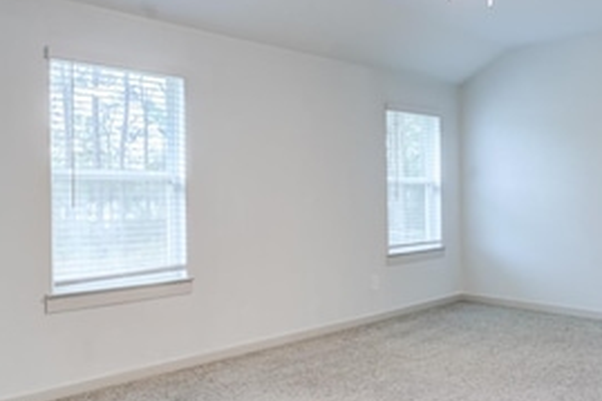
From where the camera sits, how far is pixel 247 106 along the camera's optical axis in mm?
4846

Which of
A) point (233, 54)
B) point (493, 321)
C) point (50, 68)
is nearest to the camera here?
point (50, 68)

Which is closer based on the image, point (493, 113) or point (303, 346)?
point (303, 346)

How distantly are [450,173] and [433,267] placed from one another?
3.35ft

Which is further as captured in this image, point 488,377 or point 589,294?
point 589,294

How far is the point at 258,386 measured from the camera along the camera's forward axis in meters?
4.00

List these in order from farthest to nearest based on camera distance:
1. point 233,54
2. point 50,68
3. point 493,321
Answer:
point 493,321 → point 233,54 → point 50,68

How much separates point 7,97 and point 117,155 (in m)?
0.72

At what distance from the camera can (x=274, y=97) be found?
5.02 m

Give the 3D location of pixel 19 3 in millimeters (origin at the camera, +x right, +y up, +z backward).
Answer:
(-1587, 1124, -3751)

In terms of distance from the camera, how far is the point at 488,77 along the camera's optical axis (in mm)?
6345

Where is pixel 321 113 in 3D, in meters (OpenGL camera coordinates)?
(0.19, 0.74, -5.35)

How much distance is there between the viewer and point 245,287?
4854 millimetres

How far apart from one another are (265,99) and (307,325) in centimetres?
188

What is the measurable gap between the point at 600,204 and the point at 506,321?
4.47 ft

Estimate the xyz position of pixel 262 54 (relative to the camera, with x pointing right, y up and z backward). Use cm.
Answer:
(-28, 113, -494)

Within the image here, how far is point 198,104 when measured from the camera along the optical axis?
14.9 feet

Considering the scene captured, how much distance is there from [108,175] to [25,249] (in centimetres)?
67

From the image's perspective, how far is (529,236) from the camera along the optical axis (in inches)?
239

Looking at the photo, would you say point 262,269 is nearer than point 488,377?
No

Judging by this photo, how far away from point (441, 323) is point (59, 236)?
10.9 feet

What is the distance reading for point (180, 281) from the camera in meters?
4.45

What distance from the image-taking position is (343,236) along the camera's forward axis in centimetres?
553
